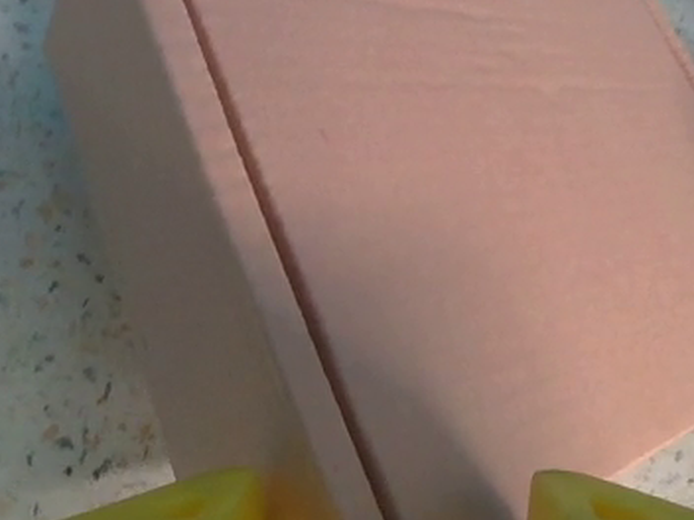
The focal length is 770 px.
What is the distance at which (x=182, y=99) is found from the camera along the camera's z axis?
10.3cm

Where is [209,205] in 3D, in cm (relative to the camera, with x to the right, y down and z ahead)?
(-1.8, -0.7, 10.0)

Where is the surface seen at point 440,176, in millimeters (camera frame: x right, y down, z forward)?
(15, -13, 122)

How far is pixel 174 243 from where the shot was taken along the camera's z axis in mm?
110

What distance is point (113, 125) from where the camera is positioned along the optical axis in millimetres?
121

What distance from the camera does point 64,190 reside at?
0.496ft

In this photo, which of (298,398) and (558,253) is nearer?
(298,398)

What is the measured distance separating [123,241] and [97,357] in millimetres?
32

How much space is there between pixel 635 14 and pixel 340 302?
13.5 cm

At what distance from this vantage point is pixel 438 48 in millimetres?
137

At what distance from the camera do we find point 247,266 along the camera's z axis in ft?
0.316

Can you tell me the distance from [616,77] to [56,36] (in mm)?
117

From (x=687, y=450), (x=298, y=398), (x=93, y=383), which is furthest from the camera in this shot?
(x=687, y=450)

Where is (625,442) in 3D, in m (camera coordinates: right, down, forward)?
(0.044, 0.028, 0.119)

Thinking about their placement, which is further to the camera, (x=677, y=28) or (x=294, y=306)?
(x=677, y=28)

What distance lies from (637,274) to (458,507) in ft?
0.217

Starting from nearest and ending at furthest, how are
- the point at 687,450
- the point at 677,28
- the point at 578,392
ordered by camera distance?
the point at 578,392 < the point at 687,450 < the point at 677,28

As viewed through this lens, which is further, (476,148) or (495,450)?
(476,148)

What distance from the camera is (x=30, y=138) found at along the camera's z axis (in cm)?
15.0

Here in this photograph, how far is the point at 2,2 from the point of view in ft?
0.504

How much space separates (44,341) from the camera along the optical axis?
0.470 feet

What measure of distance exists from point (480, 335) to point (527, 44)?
0.072 m
